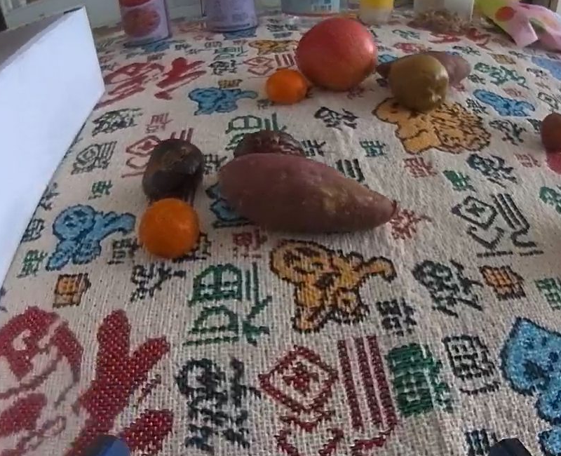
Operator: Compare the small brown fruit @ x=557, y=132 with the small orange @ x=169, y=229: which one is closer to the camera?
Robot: the small orange
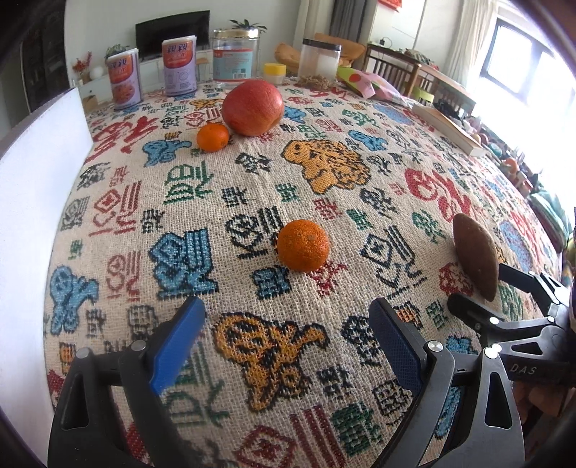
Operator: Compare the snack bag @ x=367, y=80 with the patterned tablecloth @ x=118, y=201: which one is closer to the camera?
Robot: the patterned tablecloth
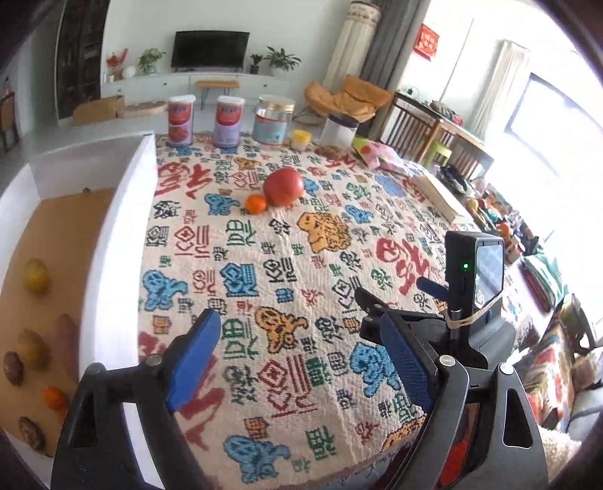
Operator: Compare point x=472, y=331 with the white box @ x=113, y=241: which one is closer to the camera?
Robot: point x=472, y=331
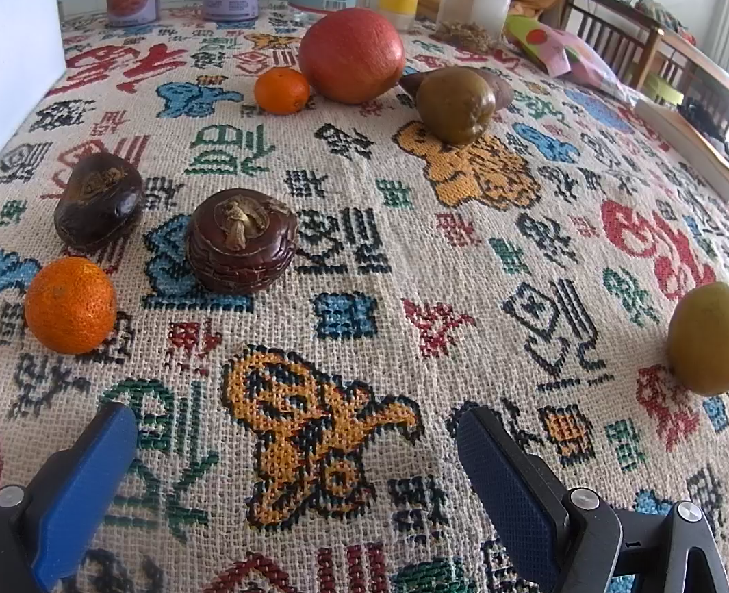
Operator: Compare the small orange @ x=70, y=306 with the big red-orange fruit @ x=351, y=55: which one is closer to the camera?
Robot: the small orange
